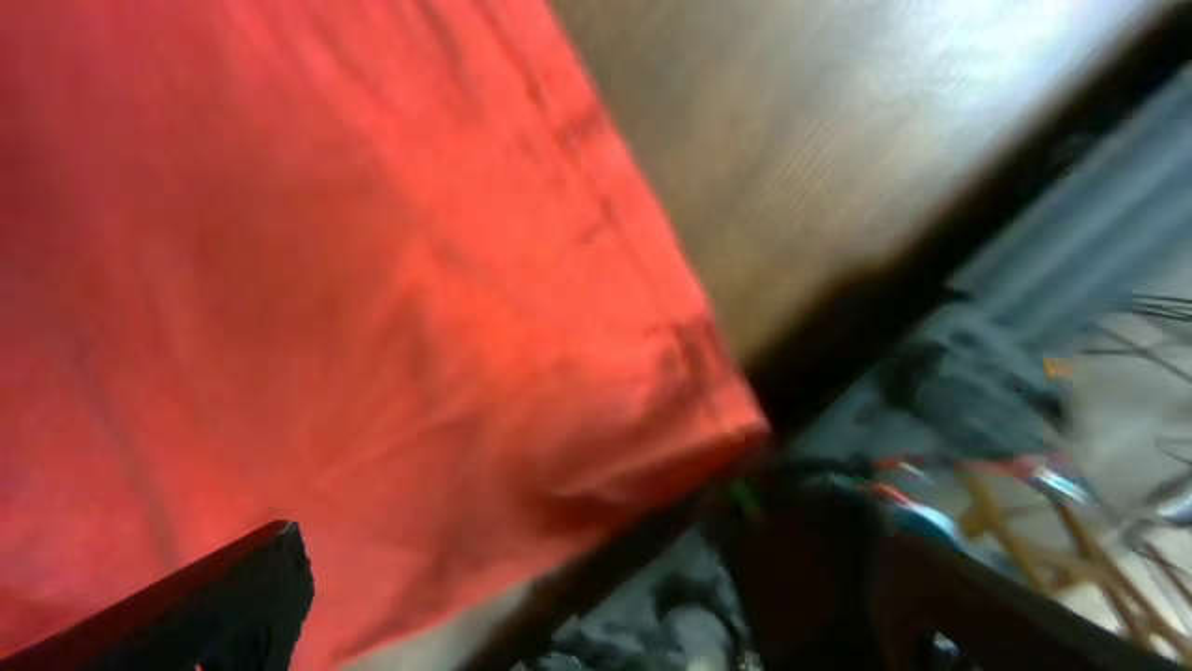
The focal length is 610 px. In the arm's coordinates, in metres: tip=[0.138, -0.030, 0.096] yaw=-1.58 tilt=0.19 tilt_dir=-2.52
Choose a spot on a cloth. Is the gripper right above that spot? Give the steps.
Cloth: pixel (280, 280)
Spot straight below the gripper: (551, 247)
Offset right in the picture ≈ -0.083 m
Offset up in the picture ≈ -0.007 m
Picture right, in the arm's axes = (cos(yaw), sin(yaw)) = (cos(-1.58), sin(-1.58)) = (-0.009, -1.000)
Picture up, in the arm's axes = (-sin(yaw), cos(yaw)) = (1.000, -0.009)
Move = offset right · picture right + offset up · picture up = -0.083 · (-0.009, -1.000) + (-0.007) · (1.000, -0.009) = (-0.006, 0.083) m
Target = tip + move = (0.138, -0.030) + (-0.006, 0.083) = (0.132, 0.053) m
Distance to move = √((-0.006)² + 0.083²) = 0.083 m
Lined up (within 0.02 m)? 0.083 ≥ 0.02, so no
